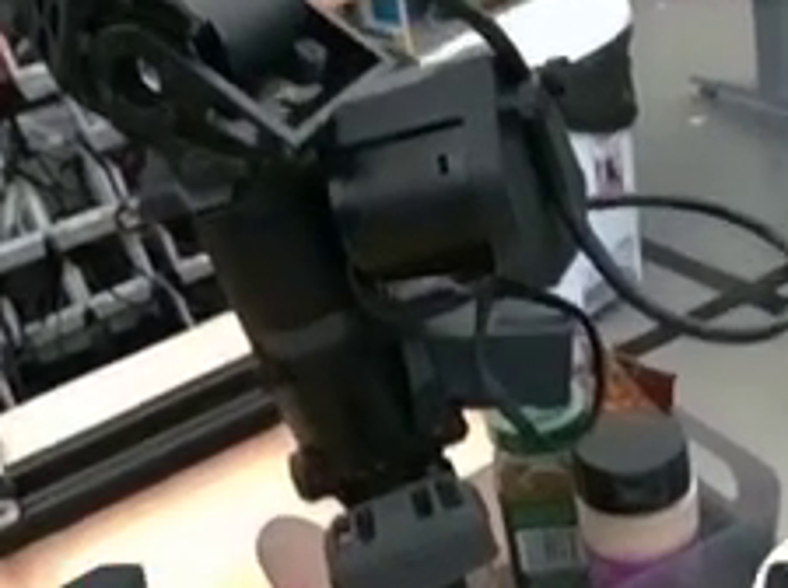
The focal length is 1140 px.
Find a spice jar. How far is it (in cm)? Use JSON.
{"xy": [628, 463], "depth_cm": 43.0}
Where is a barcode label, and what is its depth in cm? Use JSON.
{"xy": [551, 551], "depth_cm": 49.5}
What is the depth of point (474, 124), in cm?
34.2
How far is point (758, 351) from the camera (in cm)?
217.7
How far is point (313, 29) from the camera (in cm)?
39.4
